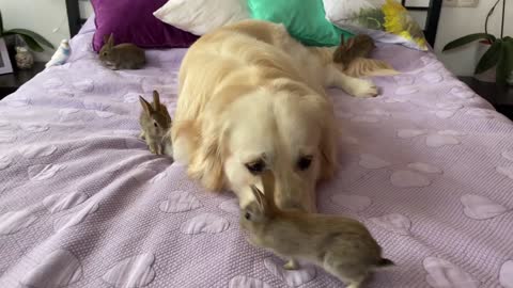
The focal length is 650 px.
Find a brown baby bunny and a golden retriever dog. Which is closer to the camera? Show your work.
Brown baby bunny: at (155, 124), depth ≈ 163.9 cm
Golden retriever dog: at (260, 112), depth ≈ 138.9 cm
Comparison: 138.9 < 163.9
Closer to the camera: golden retriever dog
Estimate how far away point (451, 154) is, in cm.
157.5
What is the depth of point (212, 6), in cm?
241.6
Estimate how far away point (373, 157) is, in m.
1.577
